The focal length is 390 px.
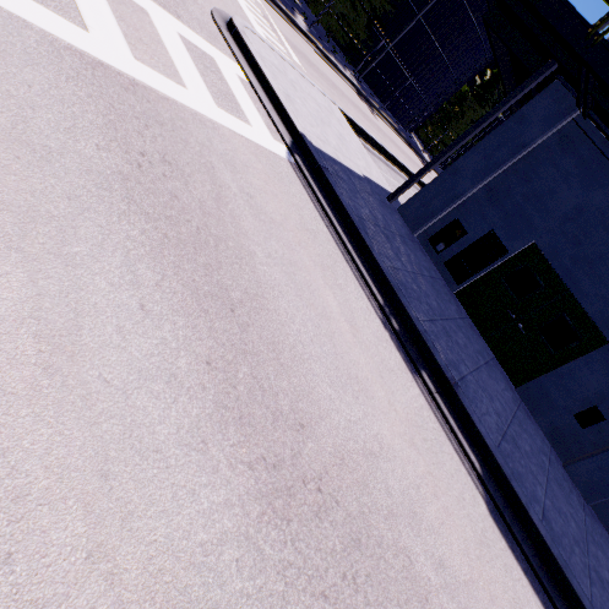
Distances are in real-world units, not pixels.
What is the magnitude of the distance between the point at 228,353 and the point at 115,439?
4.04ft

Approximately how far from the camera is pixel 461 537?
14.8ft

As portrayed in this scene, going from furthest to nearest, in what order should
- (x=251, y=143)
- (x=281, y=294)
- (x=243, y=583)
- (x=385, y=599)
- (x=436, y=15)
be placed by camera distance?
(x=436, y=15)
(x=251, y=143)
(x=281, y=294)
(x=385, y=599)
(x=243, y=583)

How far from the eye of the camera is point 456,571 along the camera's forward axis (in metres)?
4.07

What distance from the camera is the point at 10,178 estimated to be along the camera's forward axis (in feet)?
9.75

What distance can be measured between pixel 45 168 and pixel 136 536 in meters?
2.78

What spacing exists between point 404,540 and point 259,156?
19.2ft

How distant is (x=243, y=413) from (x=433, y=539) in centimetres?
264

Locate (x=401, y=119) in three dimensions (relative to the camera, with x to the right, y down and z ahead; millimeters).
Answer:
(9348, -17639, 36999)

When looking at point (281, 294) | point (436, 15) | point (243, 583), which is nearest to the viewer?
point (243, 583)

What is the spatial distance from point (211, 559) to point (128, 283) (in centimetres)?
203

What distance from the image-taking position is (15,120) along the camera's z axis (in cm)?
331

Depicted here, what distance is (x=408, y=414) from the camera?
531cm

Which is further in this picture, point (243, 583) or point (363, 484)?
point (363, 484)

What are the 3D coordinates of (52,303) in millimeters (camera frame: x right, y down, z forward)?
(-1600, -5, 2650)

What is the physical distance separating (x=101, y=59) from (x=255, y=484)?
4955 millimetres

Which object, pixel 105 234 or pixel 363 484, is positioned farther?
pixel 363 484

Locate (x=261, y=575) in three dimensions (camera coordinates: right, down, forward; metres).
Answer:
(-0.27, 1.77, 2.57)

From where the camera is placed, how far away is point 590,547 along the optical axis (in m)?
7.01

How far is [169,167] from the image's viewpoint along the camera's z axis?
14.8 feet

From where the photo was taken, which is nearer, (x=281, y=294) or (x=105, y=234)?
(x=105, y=234)

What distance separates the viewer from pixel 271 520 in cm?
285

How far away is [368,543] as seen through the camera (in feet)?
11.1
